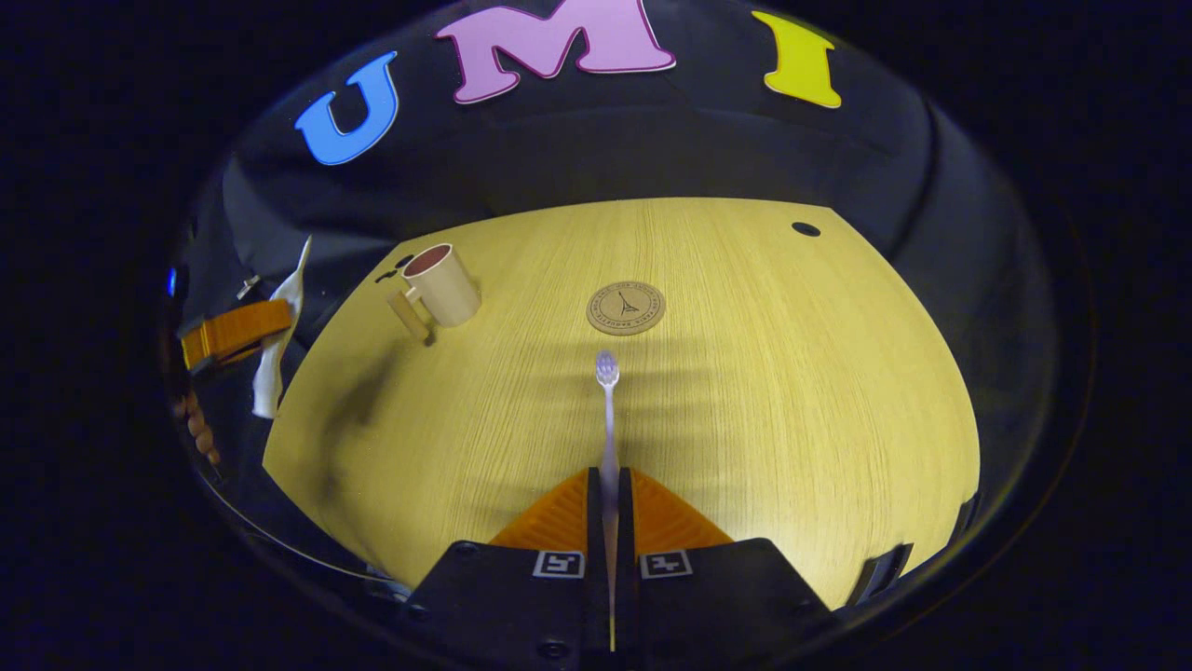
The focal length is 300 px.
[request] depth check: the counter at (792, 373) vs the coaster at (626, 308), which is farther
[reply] The coaster is deeper.
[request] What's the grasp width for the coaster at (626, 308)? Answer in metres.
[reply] That'd be about 0.087m.
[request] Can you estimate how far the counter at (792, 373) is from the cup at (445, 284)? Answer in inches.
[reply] Straight line: 15.5in.
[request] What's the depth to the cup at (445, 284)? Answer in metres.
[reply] Somewhere near 0.323m.
